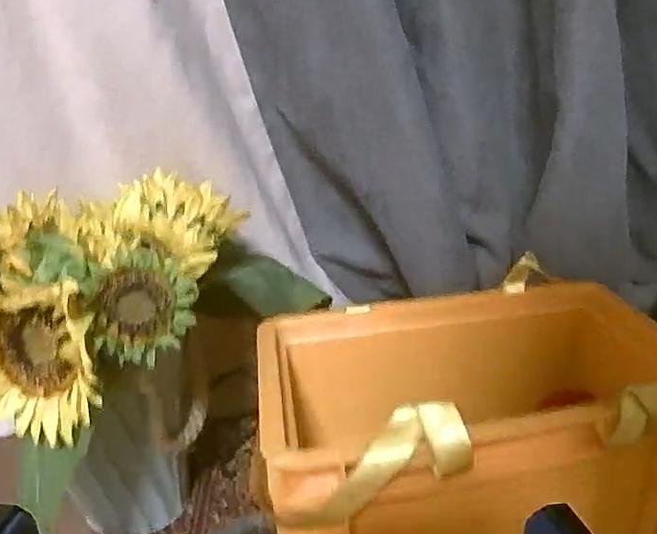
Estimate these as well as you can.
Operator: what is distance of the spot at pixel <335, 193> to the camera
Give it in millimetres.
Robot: Depth: 576 millimetres.
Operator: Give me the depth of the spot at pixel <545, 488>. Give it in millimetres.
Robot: It's roughly 317 millimetres from the lens.
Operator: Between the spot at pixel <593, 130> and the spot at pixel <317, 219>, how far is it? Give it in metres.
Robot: approx 0.283 metres
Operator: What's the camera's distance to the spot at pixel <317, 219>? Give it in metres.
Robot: 0.594 metres from the camera.
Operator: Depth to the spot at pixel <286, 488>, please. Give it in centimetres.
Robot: Approximately 28.7 centimetres.
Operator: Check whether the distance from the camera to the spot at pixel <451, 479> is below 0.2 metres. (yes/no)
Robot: no
